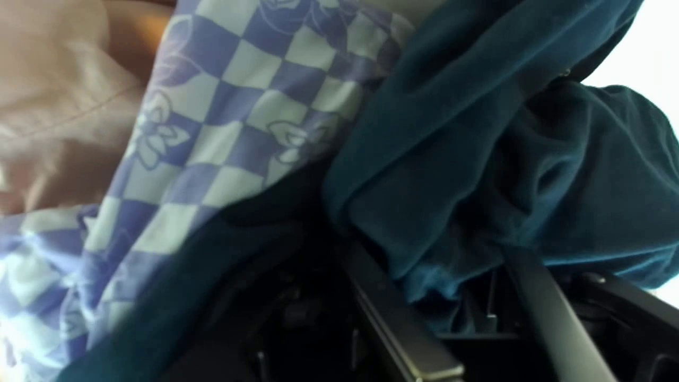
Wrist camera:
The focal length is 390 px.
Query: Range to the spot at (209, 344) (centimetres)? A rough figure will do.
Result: 8cm
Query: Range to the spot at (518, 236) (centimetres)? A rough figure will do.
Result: 12cm
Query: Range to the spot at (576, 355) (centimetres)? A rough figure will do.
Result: 8cm
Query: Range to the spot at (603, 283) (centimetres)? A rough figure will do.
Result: 12cm
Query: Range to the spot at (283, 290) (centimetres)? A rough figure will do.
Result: 10cm
